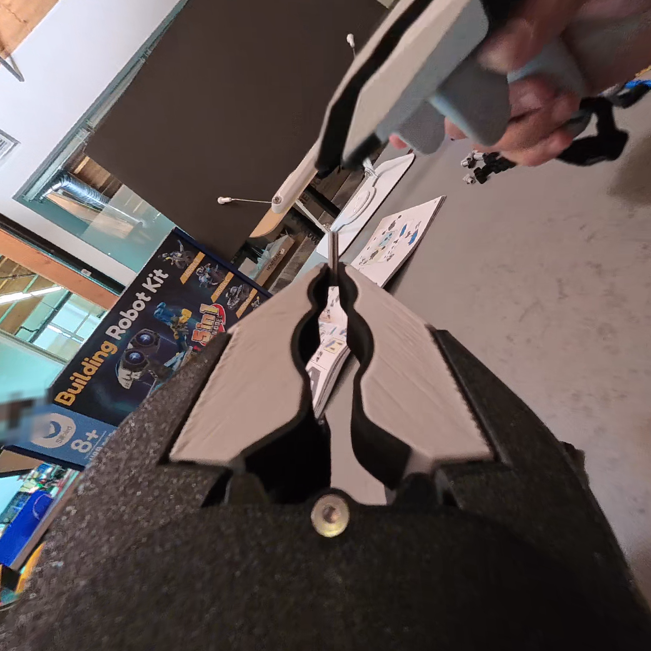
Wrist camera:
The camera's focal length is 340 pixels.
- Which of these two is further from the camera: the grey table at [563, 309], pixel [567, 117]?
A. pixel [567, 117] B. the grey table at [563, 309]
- B. the grey table at [563, 309]
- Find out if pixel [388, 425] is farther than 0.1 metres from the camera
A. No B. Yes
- A. No
